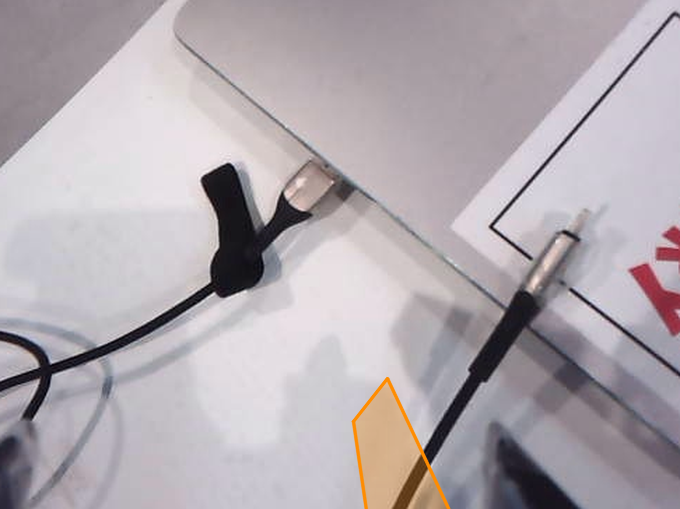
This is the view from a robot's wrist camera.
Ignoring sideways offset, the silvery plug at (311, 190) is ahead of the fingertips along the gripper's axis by 12 cm.
